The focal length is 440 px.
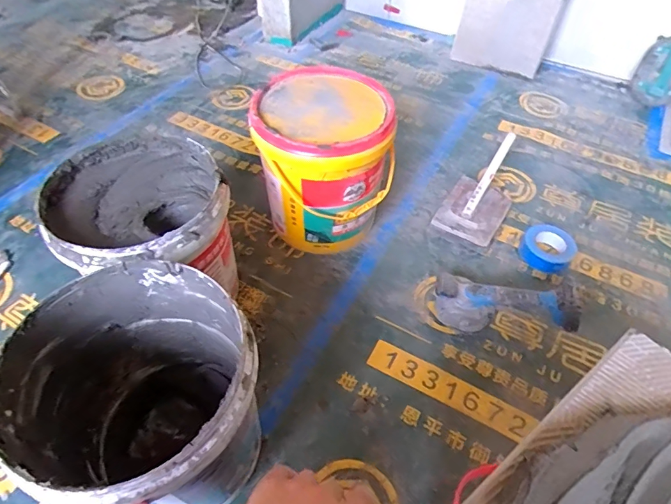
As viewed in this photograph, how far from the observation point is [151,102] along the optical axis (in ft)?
4.853

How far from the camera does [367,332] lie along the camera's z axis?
38.44 inches

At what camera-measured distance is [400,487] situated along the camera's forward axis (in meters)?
0.792

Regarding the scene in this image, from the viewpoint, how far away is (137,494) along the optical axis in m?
0.465

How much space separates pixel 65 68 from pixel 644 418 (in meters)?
1.840

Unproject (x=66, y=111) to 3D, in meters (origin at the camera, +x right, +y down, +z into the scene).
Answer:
(-0.799, -0.416, 1.294)

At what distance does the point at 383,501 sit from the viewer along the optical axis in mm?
771

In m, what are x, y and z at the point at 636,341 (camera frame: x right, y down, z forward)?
(0.405, 0.121, 0.587)

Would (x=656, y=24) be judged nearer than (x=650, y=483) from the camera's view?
No

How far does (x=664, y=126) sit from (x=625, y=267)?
0.752 metres

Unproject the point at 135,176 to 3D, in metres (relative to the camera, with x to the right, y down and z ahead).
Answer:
(-0.399, -0.151, 0.870)

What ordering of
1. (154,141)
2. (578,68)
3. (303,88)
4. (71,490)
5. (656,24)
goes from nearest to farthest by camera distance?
1. (71,490)
2. (154,141)
3. (303,88)
4. (656,24)
5. (578,68)

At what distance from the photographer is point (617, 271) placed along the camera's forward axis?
3.626 feet

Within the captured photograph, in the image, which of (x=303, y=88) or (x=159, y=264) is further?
(x=303, y=88)

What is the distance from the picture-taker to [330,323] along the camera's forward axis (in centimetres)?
97.2

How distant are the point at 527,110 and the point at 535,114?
30 millimetres

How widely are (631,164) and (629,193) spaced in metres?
0.167

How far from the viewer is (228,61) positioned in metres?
1.726

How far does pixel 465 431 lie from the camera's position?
853mm

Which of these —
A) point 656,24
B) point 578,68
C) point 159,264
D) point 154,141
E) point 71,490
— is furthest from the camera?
point 578,68

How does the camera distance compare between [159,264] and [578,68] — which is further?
[578,68]

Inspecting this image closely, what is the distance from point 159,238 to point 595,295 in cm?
97.7

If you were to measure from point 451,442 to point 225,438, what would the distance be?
0.502 metres
